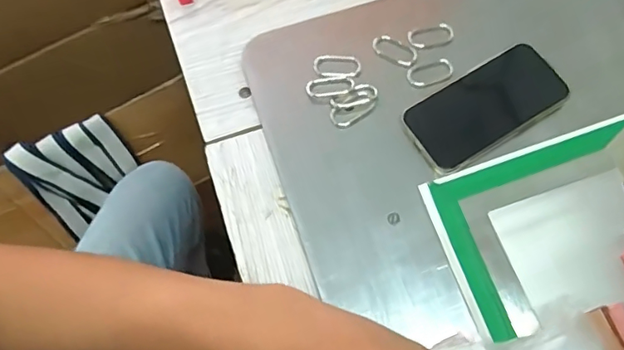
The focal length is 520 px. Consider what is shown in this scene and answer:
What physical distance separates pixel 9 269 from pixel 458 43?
1.356ft

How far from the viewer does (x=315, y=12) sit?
0.537m

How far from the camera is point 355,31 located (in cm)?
51.3

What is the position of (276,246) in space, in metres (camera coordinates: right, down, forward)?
(-0.030, 0.061, 0.440)

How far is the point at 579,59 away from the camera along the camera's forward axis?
46.9cm

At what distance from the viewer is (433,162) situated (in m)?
0.454

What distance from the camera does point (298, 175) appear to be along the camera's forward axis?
0.464 m

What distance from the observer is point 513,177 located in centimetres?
44.2

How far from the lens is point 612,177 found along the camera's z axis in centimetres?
43.2

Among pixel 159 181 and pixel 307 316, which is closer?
pixel 307 316

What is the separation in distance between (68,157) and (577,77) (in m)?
0.731

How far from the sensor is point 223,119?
1.620 ft

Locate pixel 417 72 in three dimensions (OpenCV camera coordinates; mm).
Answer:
(100, -97, 491)

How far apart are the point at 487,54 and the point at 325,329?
32.2 cm

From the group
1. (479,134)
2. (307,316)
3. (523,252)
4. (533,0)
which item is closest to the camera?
(307,316)

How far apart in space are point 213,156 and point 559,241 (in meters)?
0.310

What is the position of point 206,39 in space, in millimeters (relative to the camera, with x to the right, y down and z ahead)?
(-103, -133, 531)

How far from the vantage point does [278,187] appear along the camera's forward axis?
1.514ft

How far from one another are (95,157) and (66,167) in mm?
45

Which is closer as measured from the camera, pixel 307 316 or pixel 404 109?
pixel 307 316

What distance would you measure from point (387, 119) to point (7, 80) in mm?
1000

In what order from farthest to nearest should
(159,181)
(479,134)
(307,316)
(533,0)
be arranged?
(159,181), (533,0), (479,134), (307,316)
